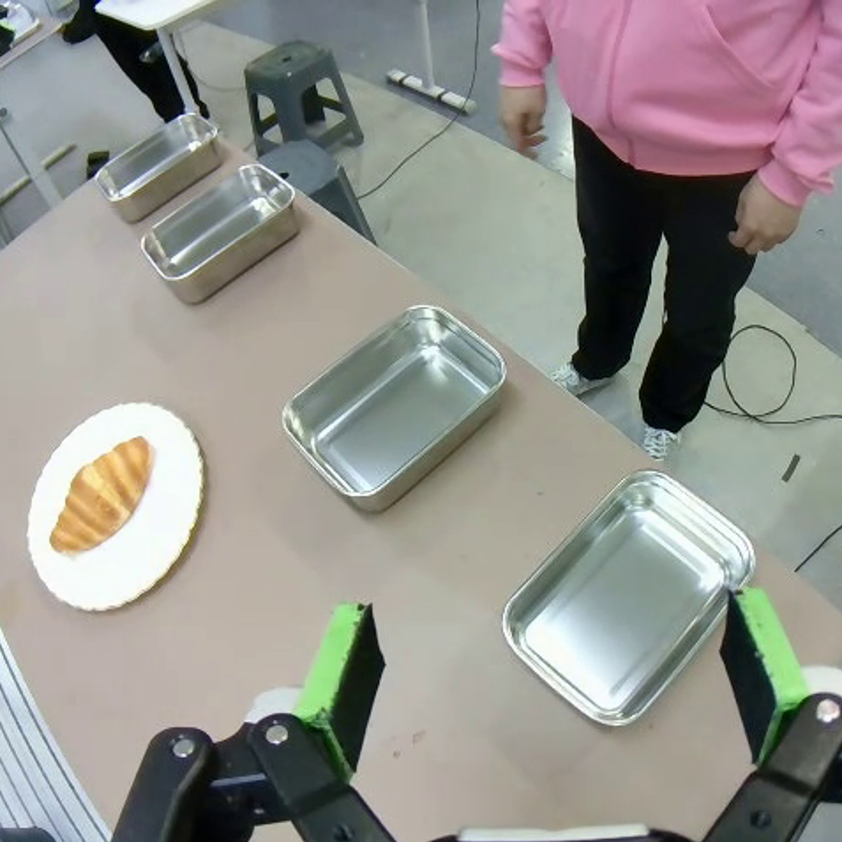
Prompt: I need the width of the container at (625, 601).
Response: The width across the container at (625, 601) works out to 18.1 cm.

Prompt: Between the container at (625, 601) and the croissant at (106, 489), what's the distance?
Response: The container at (625, 601) and the croissant at (106, 489) sit about 48.2 cm from each other.

